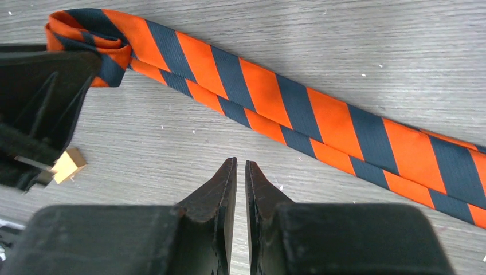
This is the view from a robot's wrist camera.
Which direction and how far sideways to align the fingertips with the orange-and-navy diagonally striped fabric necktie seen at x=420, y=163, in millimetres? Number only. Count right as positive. +125
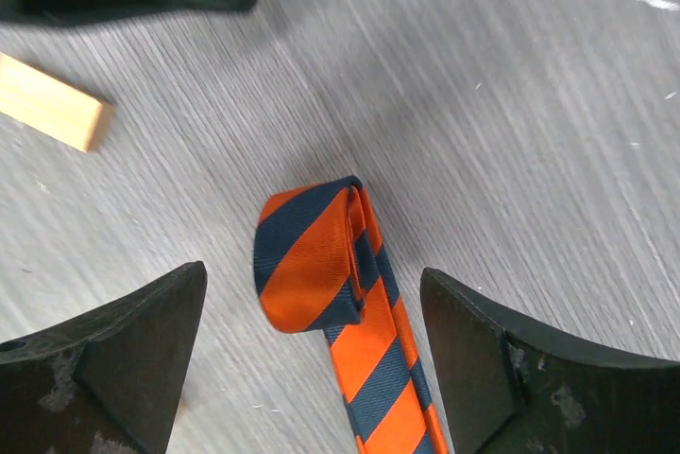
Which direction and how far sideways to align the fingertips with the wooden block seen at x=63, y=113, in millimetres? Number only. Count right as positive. -115
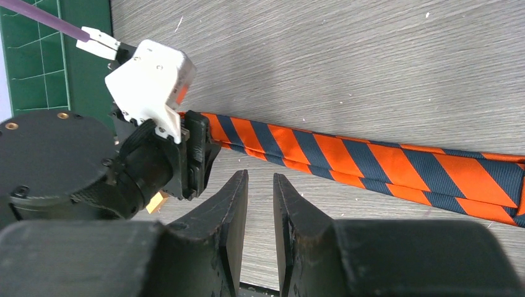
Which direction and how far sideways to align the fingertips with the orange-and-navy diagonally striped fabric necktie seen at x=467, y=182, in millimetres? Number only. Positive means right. +173
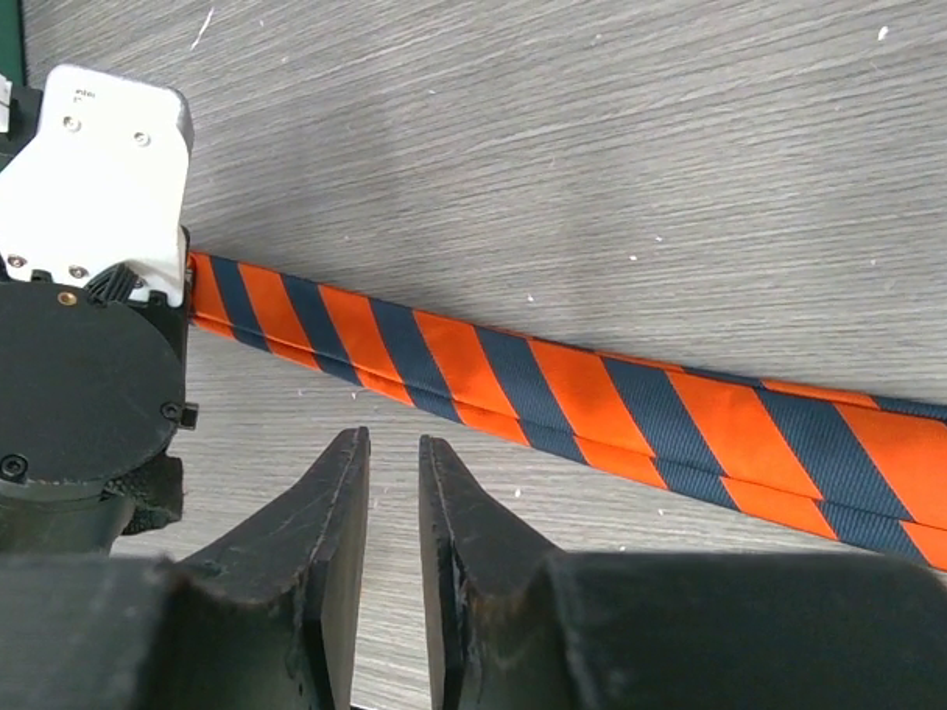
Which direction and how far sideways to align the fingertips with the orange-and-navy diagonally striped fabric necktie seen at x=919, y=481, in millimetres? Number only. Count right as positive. +173
